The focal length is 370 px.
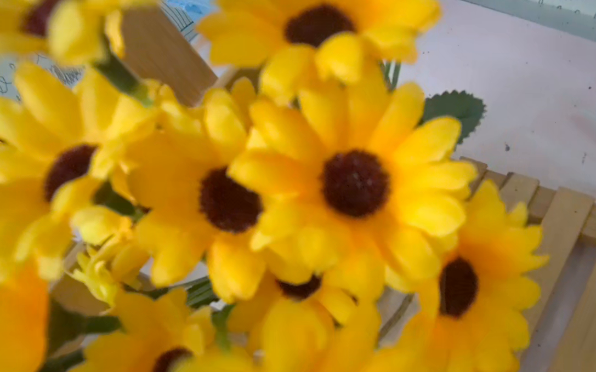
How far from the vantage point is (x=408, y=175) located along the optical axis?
78 millimetres

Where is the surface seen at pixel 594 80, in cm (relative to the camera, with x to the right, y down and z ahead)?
(20.5, -7.0, 22.7)

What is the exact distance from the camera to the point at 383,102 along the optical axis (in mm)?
80

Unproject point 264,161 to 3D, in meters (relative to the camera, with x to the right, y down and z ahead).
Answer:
(-0.006, -0.004, 0.077)

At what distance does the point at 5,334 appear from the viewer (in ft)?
0.284

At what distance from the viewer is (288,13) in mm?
92

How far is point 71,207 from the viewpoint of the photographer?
0.281ft

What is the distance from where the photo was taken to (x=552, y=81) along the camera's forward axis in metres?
0.245

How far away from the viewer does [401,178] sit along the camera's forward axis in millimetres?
79

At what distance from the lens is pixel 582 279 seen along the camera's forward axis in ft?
0.520

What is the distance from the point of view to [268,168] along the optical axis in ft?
0.250

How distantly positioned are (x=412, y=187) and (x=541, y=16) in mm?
321

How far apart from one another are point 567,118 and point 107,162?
26.2 cm

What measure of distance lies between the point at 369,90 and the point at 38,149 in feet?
0.245

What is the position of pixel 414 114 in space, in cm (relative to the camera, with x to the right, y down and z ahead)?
(2.6, -1.5, 7.9)

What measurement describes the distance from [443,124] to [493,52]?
26.5 centimetres

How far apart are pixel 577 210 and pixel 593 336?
6.4cm

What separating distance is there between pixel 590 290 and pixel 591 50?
0.600ft
